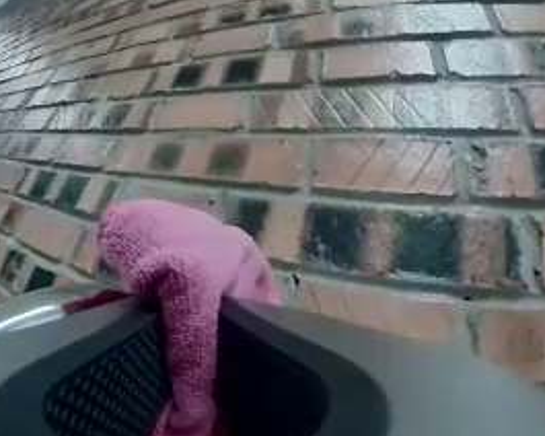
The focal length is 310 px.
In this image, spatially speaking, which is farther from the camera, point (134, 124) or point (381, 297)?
point (134, 124)

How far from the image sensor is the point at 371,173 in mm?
253

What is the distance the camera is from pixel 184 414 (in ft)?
0.345

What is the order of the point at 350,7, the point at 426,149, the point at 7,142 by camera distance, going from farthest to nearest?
the point at 7,142 → the point at 350,7 → the point at 426,149

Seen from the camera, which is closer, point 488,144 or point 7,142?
point 488,144

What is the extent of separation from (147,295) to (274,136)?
22.5 centimetres

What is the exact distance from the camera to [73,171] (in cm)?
35.2

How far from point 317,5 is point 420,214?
0.946ft

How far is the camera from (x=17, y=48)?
65.9 cm

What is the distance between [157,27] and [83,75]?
165 millimetres

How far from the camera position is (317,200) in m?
0.257

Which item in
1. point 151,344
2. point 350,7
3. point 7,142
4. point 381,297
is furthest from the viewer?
point 7,142

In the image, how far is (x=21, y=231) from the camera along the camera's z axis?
341mm

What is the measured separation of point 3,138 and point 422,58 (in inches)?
27.83

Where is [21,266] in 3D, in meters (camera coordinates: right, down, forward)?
(-0.308, 0.078, 0.318)

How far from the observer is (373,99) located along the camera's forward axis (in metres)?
0.275

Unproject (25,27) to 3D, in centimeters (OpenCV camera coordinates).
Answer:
(-86.4, -65.1, 73.3)

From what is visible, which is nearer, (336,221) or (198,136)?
(336,221)

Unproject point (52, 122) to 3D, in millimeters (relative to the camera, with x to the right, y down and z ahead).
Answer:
(-366, -149, 416)

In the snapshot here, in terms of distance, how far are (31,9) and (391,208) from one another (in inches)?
58.12

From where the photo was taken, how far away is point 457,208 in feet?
0.741

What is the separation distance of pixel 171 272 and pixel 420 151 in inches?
8.98

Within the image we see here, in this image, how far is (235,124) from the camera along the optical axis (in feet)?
1.008
